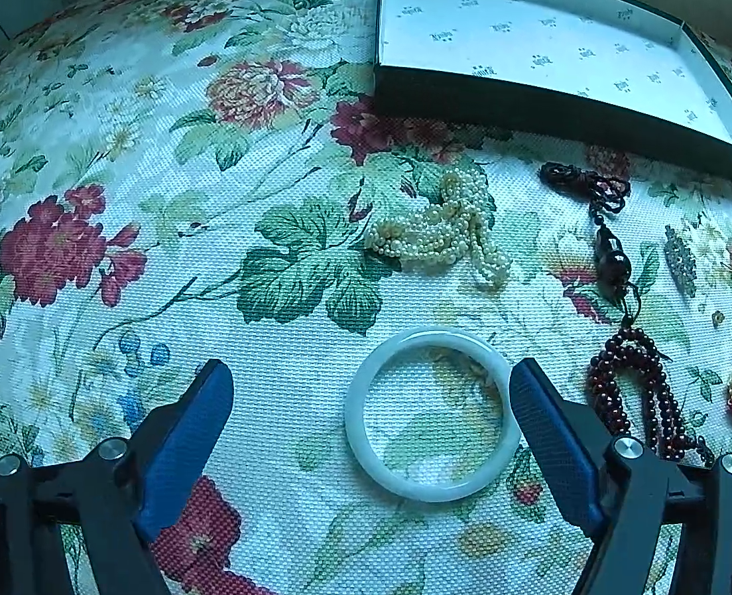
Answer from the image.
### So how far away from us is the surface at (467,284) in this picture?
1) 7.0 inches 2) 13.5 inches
1)

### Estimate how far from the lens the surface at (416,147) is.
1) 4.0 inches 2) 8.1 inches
2)

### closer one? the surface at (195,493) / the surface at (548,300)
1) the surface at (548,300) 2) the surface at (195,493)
2)

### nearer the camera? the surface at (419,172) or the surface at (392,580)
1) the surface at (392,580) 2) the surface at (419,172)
1)

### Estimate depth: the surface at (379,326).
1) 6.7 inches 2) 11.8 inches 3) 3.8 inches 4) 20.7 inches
1)

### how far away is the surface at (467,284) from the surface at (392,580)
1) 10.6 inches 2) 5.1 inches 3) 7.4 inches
2)

